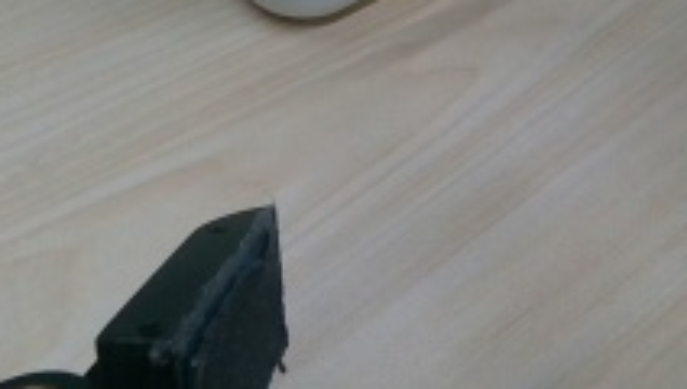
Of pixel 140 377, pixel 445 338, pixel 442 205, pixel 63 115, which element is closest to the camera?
pixel 140 377

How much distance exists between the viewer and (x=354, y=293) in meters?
0.185

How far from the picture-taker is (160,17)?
24.8 centimetres

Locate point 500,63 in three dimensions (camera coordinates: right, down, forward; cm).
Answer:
(5.4, -4.5, 23.7)

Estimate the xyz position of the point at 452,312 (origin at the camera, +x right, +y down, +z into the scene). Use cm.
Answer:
(2.9, 3.1, 18.1)

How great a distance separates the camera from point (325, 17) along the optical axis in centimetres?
24.9

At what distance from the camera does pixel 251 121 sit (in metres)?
0.221

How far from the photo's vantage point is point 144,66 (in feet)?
0.770

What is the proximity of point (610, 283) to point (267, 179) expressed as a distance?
0.101m

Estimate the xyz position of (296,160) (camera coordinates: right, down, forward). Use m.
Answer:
(-0.013, -0.010, 0.212)

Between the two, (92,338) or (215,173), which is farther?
(215,173)

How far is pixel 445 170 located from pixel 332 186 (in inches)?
1.34

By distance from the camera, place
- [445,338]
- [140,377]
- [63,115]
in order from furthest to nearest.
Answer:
[63,115]
[445,338]
[140,377]

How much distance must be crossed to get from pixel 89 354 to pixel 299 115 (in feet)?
0.299

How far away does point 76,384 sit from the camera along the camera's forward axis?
0.072 metres

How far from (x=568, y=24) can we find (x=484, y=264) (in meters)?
0.109

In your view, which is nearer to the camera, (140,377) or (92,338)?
(140,377)

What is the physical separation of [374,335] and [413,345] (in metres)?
0.010

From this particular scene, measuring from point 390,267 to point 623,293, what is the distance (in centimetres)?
6.4

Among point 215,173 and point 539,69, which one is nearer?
point 215,173

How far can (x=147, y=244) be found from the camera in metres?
0.195

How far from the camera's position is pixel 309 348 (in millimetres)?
177

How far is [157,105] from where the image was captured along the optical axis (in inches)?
8.85
